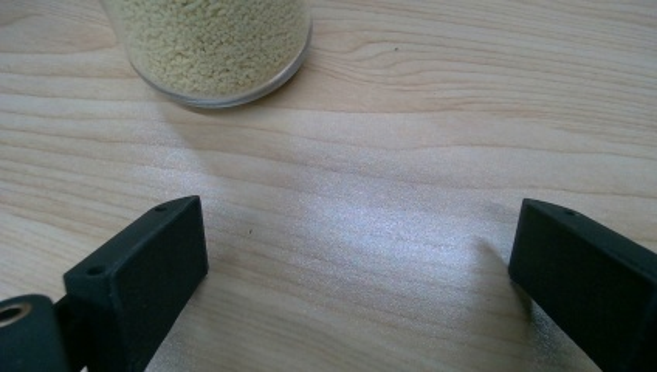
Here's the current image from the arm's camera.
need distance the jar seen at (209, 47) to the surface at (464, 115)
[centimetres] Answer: 7.7
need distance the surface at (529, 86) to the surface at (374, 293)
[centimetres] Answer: 8.9
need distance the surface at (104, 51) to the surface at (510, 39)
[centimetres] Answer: 14.7
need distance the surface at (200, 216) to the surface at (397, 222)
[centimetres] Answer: 4.9
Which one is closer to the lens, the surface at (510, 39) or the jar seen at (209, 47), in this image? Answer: jar seen at (209, 47)
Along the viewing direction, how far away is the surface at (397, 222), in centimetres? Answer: 8.9
